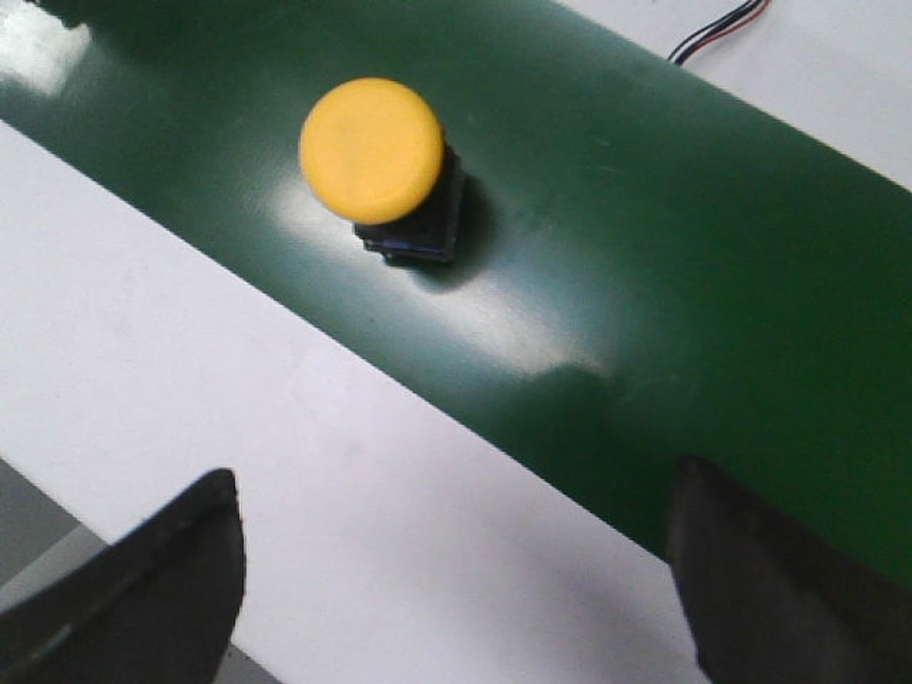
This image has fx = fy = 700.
Please find the distance between the yellow button and the gripper's fingertips. I need it in centimeters. Tell me briefly.
Answer:
Distance from the fingertips to the yellow button: 10.6 cm.
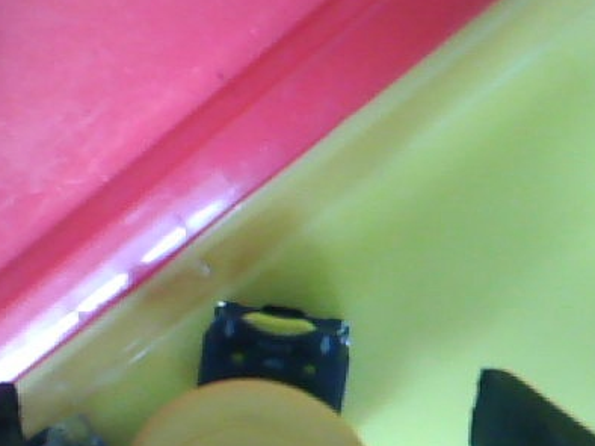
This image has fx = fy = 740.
Please find the distance between the yellow tray located at (517,213) and the gripper's fingertips. I need it in centimeters. Reply in plain English.
Answer:
Distance from the fingertips to the yellow tray located at (517,213): 8.5 cm.
